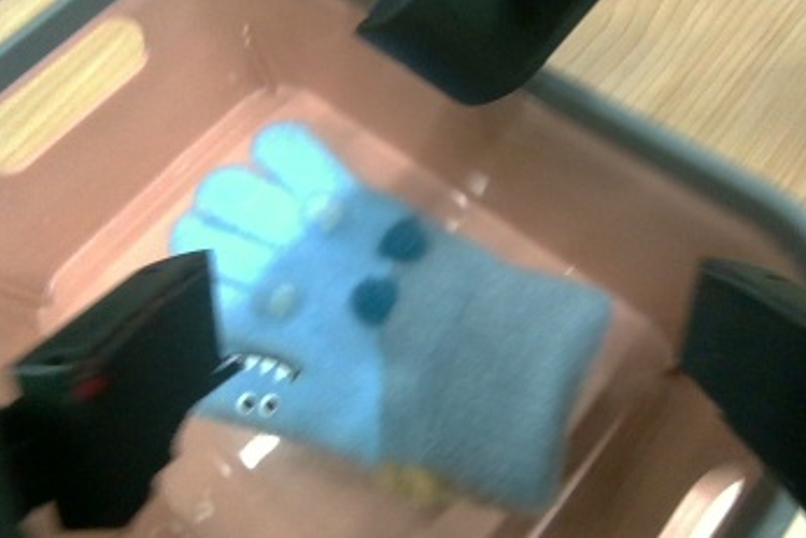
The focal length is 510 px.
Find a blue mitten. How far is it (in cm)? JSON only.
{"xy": [415, 348], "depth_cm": 13.4}
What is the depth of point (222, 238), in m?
0.156
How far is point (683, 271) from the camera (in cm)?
15.9
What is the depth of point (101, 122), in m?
0.222
